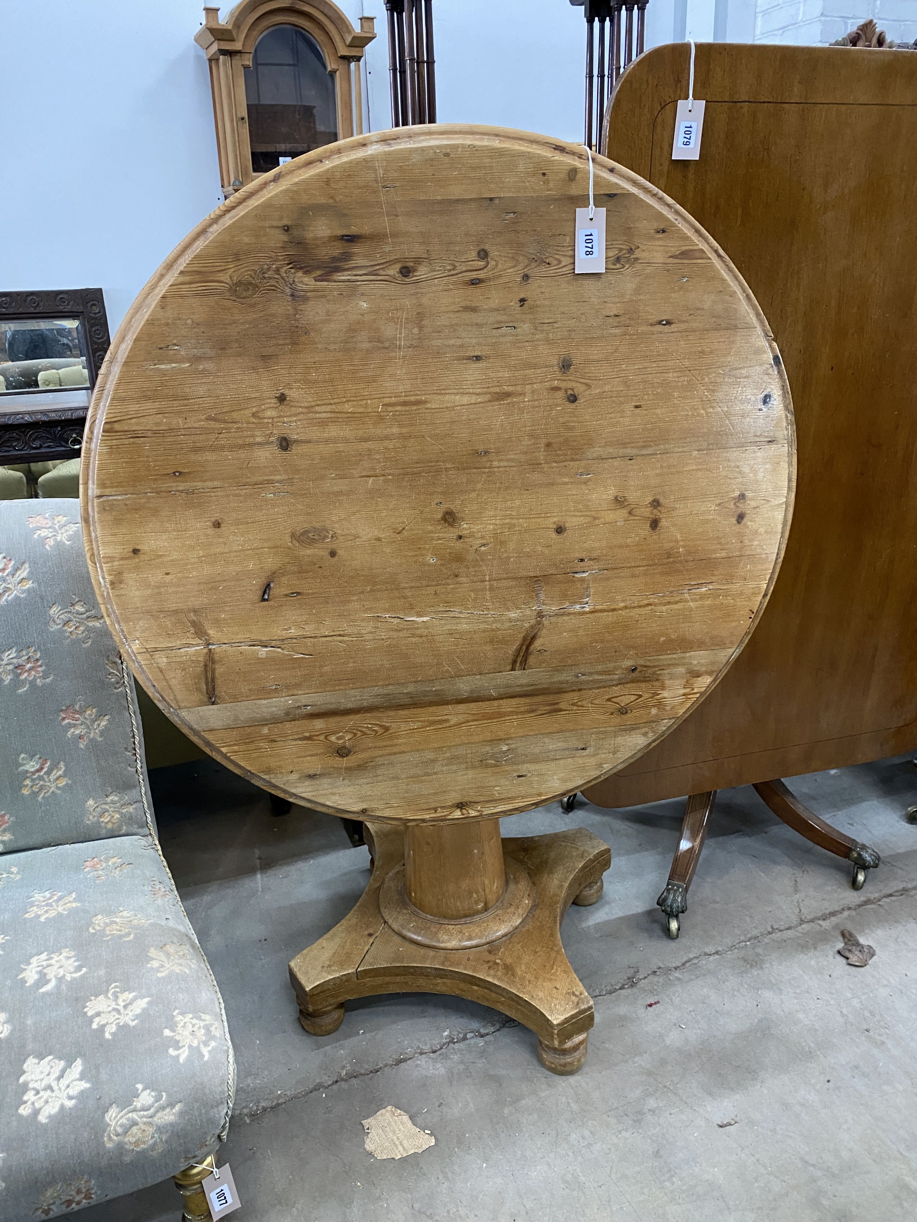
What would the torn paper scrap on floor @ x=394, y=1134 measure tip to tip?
Around 0.10 m long.
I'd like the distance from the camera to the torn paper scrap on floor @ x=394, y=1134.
Roughly 1.75 m from the viewpoint.
